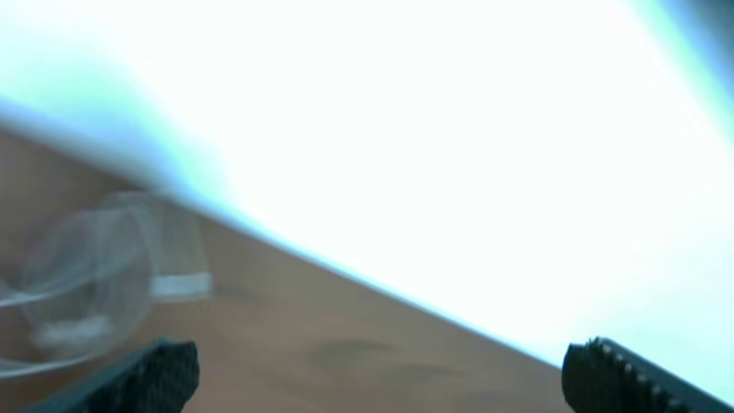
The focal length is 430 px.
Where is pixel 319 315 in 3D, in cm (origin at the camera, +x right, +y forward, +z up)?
(-4.9, 43.7, -11.1)

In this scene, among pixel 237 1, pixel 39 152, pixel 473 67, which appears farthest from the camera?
pixel 39 152

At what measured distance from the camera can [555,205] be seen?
1.263 ft

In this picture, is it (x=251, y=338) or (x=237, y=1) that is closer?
(x=237, y=1)

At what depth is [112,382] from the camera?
73mm

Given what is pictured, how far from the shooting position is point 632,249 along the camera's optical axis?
42.2 cm

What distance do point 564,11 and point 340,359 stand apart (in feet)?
1.166

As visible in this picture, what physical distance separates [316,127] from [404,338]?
27.5 cm

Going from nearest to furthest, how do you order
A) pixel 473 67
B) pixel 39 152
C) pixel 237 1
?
pixel 237 1 → pixel 473 67 → pixel 39 152

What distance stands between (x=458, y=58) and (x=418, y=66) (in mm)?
28

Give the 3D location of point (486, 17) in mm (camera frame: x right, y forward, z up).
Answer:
(78, 274, 123)

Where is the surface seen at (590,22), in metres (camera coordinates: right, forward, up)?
(0.146, 0.272, 0.120)

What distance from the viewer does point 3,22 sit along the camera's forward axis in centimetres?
30.1

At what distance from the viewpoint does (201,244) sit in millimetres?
400

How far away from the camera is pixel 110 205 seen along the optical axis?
1.211 feet

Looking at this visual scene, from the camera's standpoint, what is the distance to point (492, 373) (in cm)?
55.3

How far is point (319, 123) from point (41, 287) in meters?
0.233

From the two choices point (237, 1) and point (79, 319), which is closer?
point (237, 1)

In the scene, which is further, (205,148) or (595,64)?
(205,148)

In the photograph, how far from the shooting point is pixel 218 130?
353mm

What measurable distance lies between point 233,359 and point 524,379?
1.384 ft

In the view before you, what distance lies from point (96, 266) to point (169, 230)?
0.218 feet

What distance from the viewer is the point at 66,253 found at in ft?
1.083
